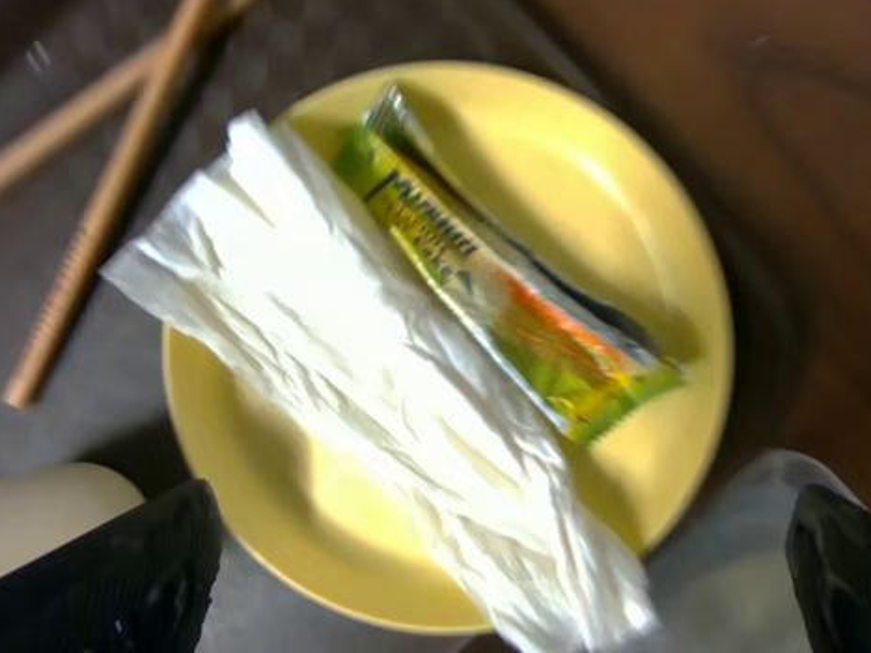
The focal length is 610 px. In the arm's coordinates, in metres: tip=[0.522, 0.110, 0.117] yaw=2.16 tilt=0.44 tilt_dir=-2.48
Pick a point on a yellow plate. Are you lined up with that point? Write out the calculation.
Yellow plate: at (582, 187)
Where the gripper would land: (508, 424)
Gap right in the image ≈ 0.025 m
Gap up in the image ≈ 0.078 m
Image right, in the arm's axes = (cos(yaw), sin(yaw)) = (cos(2.16), sin(2.16)) = (-0.556, 0.831)
Image up, in the arm's axes = (-sin(yaw), cos(yaw)) = (-0.831, -0.556)
Move = gap right × image right + gap up × image up = 0.025 × (-0.556, 0.831) + 0.078 × (-0.831, -0.556) = (-0.079, -0.023) m
Target = tip + move = (0.522, 0.110) + (-0.079, -0.023) = (0.443, 0.087) m
Distance to move = √((-0.079)² + (-0.023)²) = 0.082 m
Lined up (within 0.02 m)? 0.082 ≥ 0.02, so no
